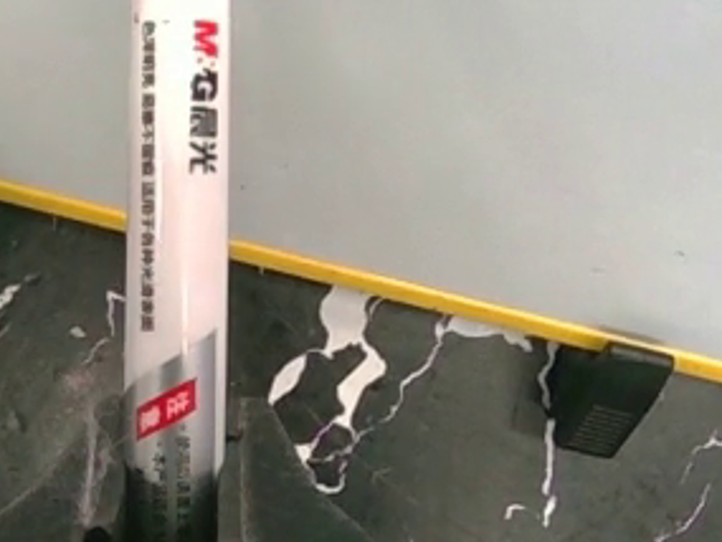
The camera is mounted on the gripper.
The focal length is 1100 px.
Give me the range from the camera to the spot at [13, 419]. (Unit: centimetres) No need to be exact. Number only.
25
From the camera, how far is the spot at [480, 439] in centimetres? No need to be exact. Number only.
25
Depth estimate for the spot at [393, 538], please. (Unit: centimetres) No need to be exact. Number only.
25
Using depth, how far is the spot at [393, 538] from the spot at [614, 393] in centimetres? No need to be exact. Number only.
6
